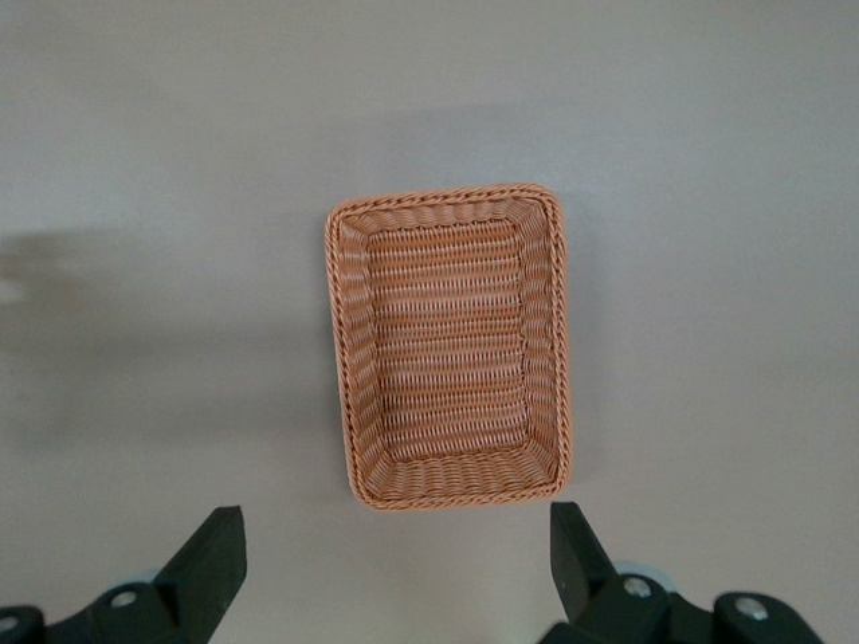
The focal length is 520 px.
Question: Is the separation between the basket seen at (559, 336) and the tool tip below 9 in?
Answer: No.

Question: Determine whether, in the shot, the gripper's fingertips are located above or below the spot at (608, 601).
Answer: Above.

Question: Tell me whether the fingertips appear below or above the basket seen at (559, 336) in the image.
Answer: Below.

